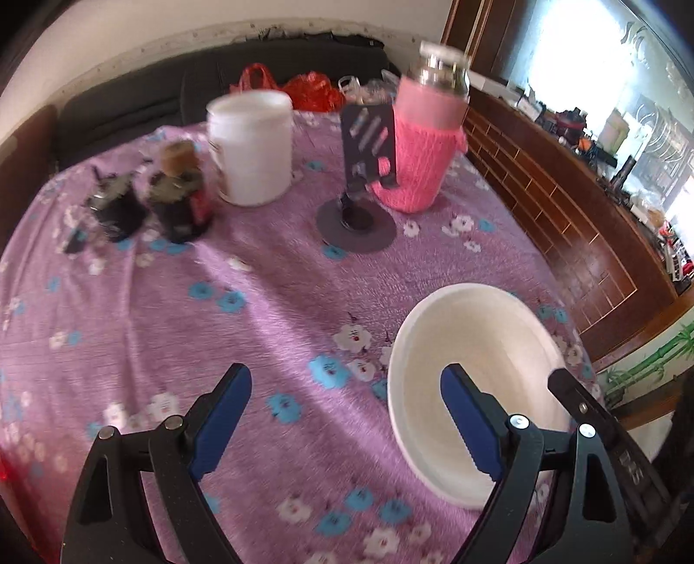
Depth-wise, the white bowl at x=482, y=347 or the wooden cabinet at x=564, y=208: which comes first?
Options: the wooden cabinet | the white bowl
Answer: the white bowl
For this image, determine the depth of the white jar at x=252, y=148.
Options: 203 mm | 104 mm
Answer: 203 mm
I'd like the distance from the camera to the spot at pixel x=513, y=170.
Options: 736 mm | 1293 mm | 2272 mm
Answer: 736 mm
does the camera sit more than 74 mm from the purple flowered tablecloth at x=174, y=313
Options: No | Yes
Answer: Yes
